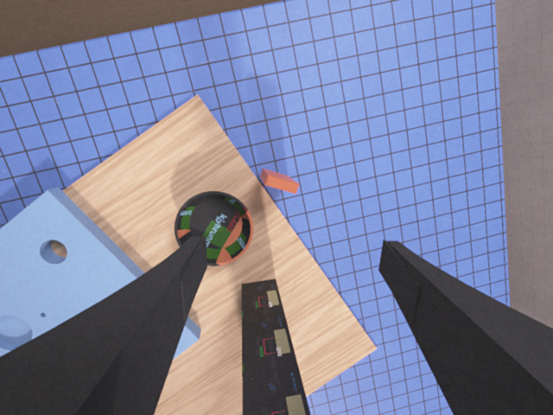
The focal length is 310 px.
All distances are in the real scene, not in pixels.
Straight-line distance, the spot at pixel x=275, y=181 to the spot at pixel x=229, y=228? 0.08 m
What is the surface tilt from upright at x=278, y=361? 0°
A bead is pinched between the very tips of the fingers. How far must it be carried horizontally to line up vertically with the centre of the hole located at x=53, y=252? 0.18 m
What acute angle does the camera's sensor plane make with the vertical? 76°
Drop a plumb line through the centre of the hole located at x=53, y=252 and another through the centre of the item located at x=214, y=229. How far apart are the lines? 0.13 m
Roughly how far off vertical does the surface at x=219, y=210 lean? 90°
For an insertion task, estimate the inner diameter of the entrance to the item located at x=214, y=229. 0.06 m
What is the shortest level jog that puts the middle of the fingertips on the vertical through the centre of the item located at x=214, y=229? 0.05 m
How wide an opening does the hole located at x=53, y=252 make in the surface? 0.02 m
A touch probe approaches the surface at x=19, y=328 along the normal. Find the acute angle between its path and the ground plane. 90°
